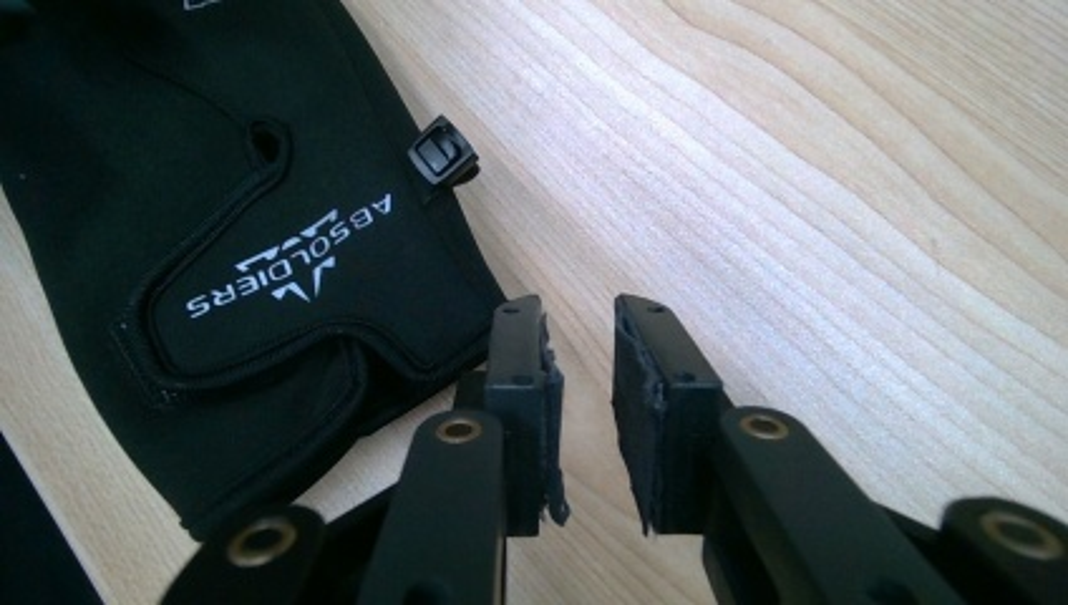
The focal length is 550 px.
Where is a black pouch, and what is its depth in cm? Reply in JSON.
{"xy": [273, 291], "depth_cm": 11.3}
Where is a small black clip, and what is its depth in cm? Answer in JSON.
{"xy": [442, 155], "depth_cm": 12.5}
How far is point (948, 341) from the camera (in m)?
0.141
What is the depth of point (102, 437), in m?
0.146
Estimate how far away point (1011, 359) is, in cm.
13.9
